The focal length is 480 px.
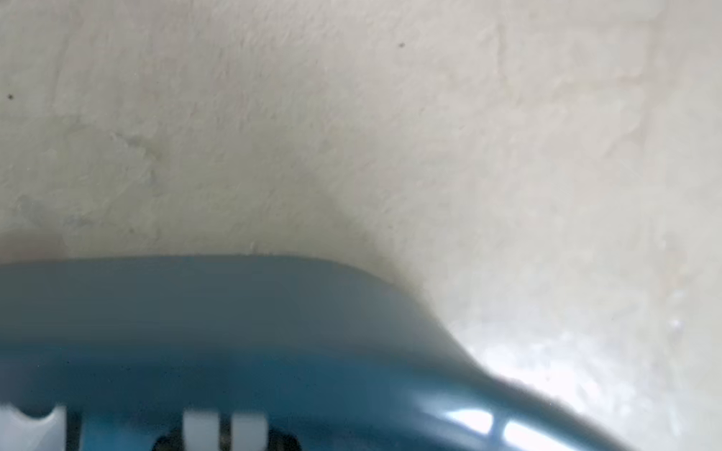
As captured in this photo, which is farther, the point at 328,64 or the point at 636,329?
the point at 636,329

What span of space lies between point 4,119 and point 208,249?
2.06 inches

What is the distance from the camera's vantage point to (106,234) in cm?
9.6

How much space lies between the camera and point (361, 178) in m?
0.101

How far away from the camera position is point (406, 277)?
0.107m

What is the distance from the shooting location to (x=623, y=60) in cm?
10.4

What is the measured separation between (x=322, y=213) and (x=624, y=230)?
0.058 m

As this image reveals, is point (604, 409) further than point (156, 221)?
Yes

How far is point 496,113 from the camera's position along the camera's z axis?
0.336 ft

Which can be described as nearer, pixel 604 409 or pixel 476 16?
pixel 476 16

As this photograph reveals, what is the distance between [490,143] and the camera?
0.339 ft

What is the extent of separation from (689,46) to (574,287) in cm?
4.6

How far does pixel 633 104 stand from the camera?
10.6 cm

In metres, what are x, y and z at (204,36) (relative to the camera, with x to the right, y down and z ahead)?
(-0.031, -0.036, 0.091)

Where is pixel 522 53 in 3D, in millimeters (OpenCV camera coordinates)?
(29, -31, 100)

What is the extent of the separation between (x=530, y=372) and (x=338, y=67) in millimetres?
72

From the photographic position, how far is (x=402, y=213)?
4.10 inches

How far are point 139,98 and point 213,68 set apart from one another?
1.7cm

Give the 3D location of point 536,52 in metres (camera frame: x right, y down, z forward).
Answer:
(0.031, -0.031, 0.101)

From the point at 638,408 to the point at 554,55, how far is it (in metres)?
0.071

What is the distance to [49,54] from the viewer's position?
0.087 meters
